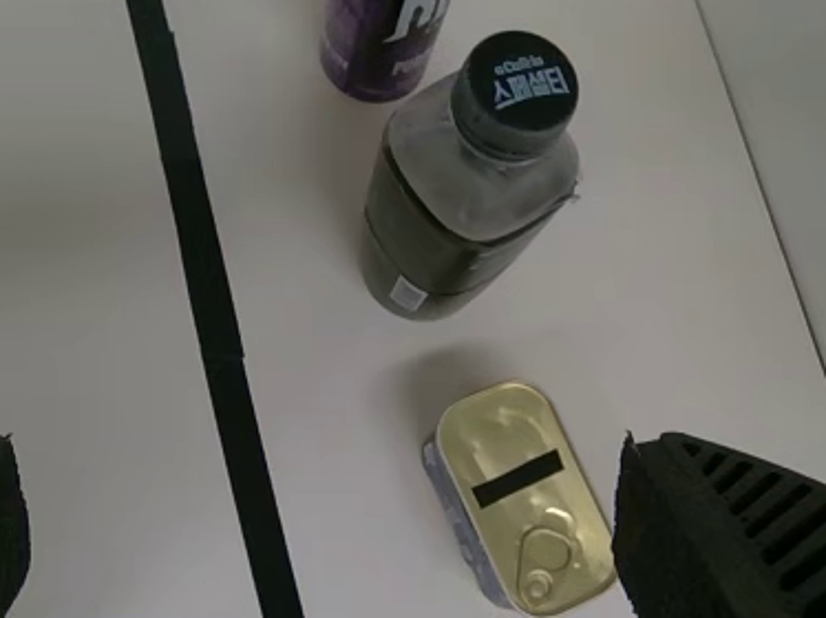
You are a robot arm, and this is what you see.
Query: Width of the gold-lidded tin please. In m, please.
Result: 0.062 m
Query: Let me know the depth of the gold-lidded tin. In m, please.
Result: 0.377 m
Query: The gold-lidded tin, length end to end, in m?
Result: 0.100 m
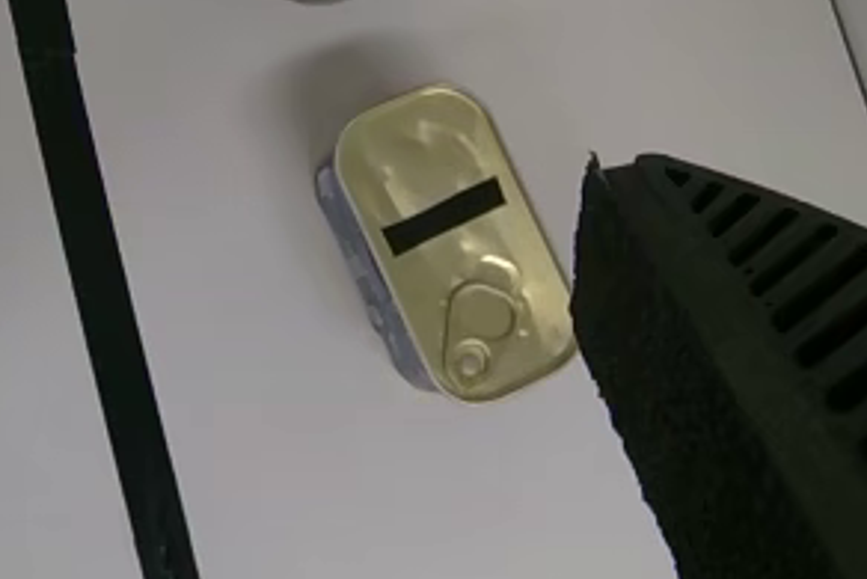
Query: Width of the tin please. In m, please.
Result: 0.062 m
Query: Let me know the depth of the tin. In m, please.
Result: 0.377 m
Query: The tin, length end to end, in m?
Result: 0.100 m
